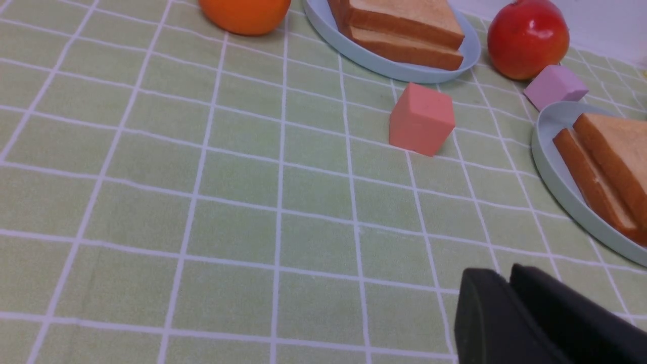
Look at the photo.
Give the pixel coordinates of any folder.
not in the image

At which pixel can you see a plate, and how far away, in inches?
(561, 177), 14 in

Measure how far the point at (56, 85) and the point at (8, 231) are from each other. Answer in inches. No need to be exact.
4 in

